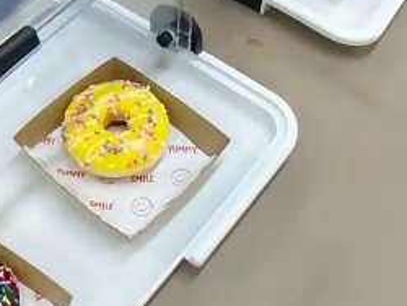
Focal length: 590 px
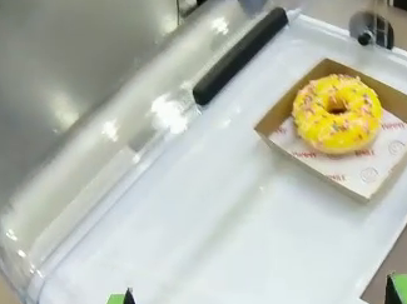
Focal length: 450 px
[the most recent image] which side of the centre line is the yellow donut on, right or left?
right
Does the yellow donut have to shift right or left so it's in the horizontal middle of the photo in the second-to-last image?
right
